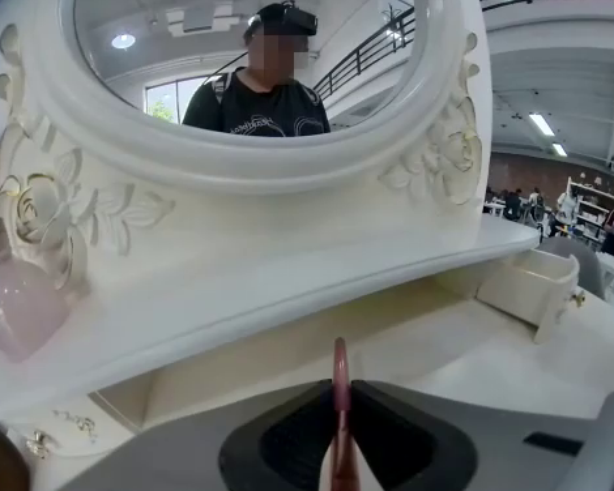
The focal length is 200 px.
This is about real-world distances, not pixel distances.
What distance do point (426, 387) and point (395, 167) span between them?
0.243 m

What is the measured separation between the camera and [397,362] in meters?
0.145

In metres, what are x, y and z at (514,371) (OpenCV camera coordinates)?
(0.191, 0.110, 0.097)

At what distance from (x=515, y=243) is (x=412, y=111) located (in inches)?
7.80

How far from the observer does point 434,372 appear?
12.5 cm

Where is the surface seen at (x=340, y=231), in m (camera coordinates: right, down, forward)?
(0.038, -0.016, 0.226)

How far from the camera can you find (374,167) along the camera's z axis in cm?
20.8

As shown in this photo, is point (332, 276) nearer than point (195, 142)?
Yes

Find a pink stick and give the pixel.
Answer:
[344,479]

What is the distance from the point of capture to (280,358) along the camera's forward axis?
171 mm

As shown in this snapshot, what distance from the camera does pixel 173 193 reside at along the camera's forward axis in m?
0.165

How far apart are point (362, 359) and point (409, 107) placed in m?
0.283

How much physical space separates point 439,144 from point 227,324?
32.6 cm

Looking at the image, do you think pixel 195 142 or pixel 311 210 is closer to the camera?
pixel 195 142

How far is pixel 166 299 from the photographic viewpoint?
12.5cm

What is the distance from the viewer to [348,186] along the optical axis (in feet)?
0.702

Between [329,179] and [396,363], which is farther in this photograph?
[329,179]

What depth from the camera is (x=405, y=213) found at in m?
0.252
